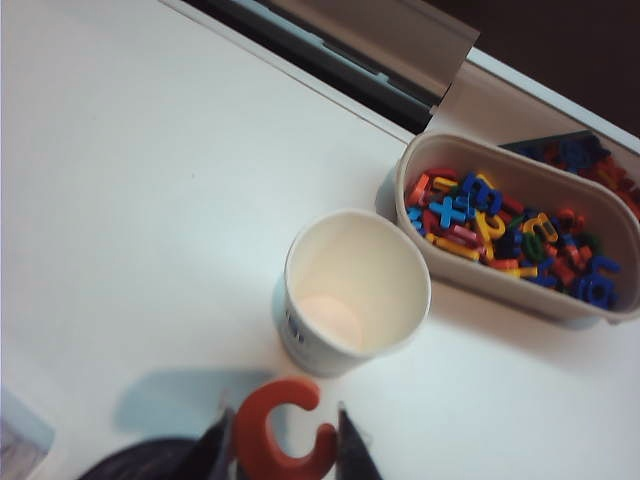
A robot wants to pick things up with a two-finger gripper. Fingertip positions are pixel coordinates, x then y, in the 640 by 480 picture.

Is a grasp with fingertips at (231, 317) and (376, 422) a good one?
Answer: No

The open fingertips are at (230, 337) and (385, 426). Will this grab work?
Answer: No

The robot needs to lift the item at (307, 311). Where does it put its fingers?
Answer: [[263, 289], [382, 373]]

